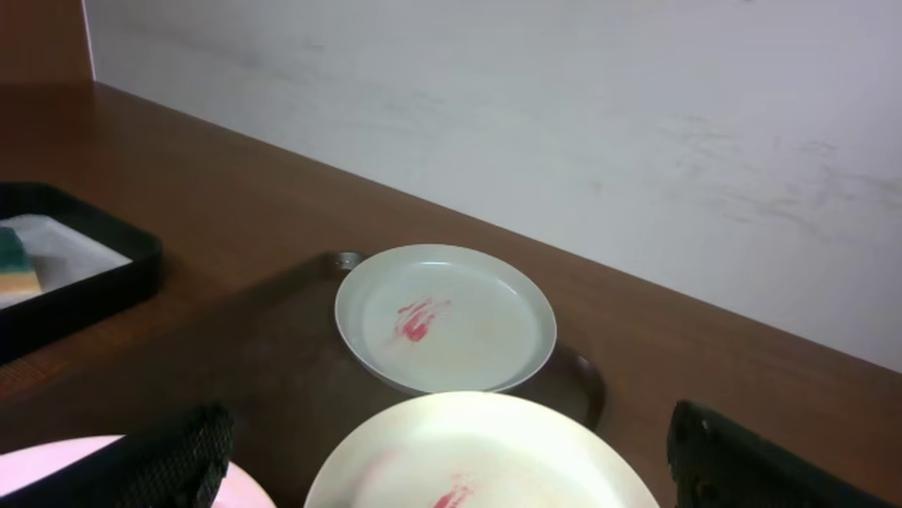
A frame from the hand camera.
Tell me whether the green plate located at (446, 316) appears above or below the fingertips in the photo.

above

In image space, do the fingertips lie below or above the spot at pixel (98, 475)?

above

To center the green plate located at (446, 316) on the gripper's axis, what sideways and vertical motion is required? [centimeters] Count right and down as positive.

[-0.3, 16.4]

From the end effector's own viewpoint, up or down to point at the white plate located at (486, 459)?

down

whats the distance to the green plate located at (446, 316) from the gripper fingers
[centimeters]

34.0

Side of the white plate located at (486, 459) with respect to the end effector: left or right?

right

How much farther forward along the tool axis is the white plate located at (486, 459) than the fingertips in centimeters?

14.8

